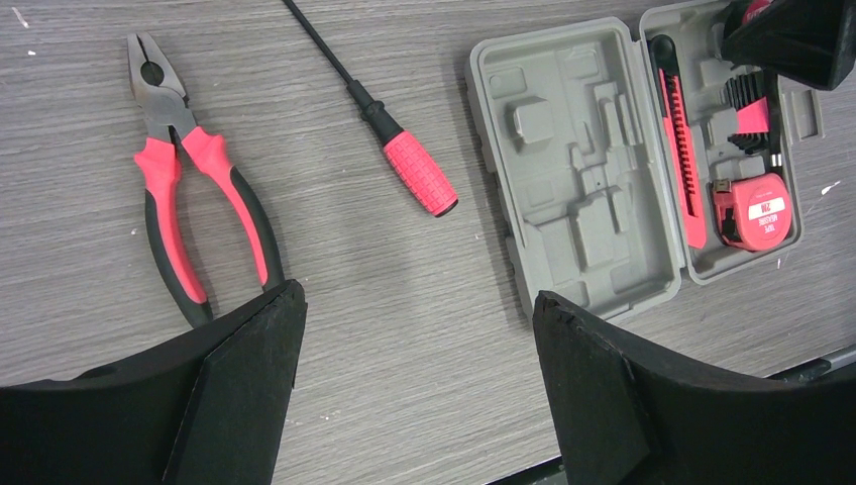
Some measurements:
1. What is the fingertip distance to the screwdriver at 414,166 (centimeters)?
roughly 13.0 cm
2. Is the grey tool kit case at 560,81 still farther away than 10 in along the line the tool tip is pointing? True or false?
false
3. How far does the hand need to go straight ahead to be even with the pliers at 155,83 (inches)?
roughly 5.2 in
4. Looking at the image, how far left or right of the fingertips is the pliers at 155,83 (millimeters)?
left 141 mm
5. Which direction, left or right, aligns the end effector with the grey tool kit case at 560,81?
right
